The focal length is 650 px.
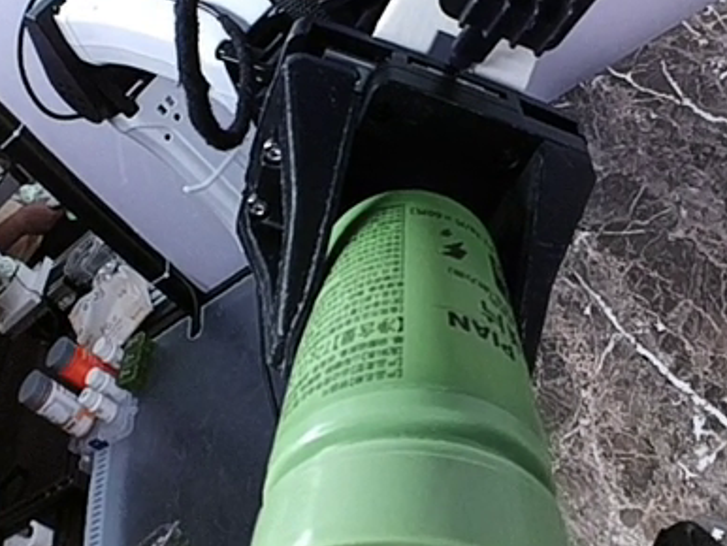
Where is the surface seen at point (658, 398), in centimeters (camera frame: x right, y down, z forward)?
(22.2, 9.8, 44.9)

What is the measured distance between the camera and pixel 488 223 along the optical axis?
197 mm

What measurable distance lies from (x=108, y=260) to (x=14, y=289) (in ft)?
1.133

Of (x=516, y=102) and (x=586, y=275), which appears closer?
(x=516, y=102)

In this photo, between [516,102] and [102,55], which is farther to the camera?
[102,55]

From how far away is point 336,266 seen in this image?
14.5 cm

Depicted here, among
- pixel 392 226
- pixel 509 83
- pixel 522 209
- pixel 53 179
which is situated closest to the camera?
pixel 392 226

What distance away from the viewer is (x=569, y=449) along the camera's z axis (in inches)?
18.47

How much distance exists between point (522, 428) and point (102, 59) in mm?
429

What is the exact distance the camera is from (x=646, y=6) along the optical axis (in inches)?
28.95

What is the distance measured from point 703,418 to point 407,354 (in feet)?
1.329

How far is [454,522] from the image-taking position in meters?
0.074

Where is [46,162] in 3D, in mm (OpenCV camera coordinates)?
(-405, -133, 745)

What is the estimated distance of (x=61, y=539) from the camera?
75.6 centimetres

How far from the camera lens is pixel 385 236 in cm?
14.3

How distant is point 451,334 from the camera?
108mm

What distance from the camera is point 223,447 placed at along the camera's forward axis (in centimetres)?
70.0

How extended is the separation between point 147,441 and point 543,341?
52.7cm

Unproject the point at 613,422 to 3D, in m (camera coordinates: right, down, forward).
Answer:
(0.189, 0.117, 0.460)

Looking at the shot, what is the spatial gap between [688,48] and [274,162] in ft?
2.194

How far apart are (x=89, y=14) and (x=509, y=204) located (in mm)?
337

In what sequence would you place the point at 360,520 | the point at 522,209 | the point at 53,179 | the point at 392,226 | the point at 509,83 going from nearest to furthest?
the point at 360,520, the point at 392,226, the point at 522,209, the point at 509,83, the point at 53,179

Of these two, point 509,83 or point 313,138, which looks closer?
point 313,138
